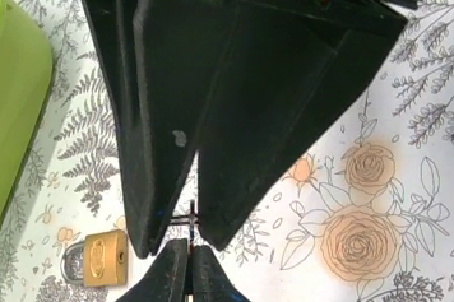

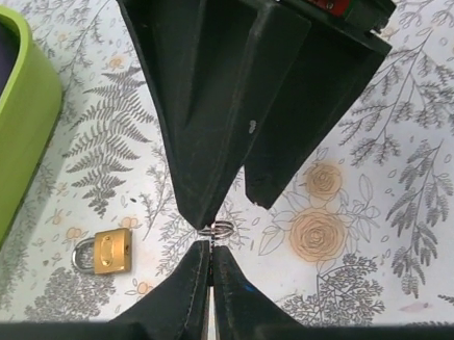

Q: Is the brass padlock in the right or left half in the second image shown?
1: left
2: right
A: 1
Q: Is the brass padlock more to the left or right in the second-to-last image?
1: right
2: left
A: 2
